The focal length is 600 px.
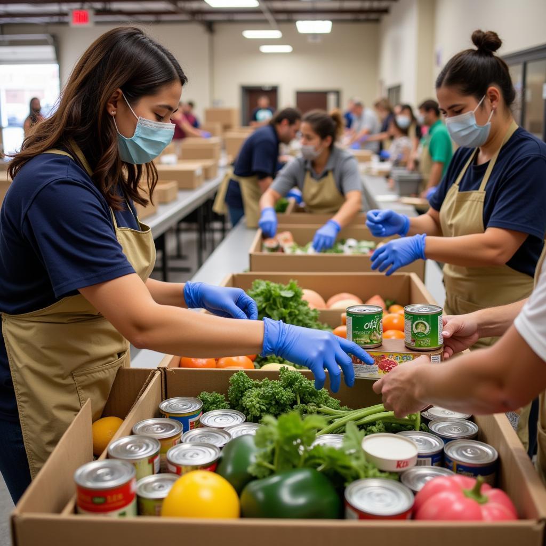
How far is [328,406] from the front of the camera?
160cm

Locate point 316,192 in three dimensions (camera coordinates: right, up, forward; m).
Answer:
(0.31, 0.57, 4.26)

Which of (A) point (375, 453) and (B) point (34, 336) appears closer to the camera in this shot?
(A) point (375, 453)

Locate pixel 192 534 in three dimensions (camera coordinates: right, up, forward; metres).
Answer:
(-0.13, -0.43, 0.99)

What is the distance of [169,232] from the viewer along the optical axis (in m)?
10.0

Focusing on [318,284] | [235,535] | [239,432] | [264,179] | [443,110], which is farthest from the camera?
[264,179]

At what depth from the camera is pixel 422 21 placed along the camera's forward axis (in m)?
11.4

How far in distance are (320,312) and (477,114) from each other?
3.28 feet

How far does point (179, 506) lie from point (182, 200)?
4.67 meters

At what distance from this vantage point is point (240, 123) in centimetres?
1962

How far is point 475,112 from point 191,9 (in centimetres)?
1640

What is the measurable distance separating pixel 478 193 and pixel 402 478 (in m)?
1.46

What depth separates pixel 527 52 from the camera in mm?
5965

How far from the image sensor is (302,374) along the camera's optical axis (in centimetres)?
172

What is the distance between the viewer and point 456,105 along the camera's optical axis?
7.68 feet

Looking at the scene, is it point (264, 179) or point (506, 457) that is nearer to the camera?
point (506, 457)

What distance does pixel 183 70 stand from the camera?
177cm

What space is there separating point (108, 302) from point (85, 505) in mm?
449

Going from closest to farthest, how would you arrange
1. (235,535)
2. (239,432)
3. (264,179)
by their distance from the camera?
(235,535) < (239,432) < (264,179)

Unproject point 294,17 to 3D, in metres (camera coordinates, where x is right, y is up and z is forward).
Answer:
(0.66, 7.76, 18.27)

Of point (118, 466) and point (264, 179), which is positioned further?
point (264, 179)

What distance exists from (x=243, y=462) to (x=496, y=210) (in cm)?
147

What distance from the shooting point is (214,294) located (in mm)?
1955
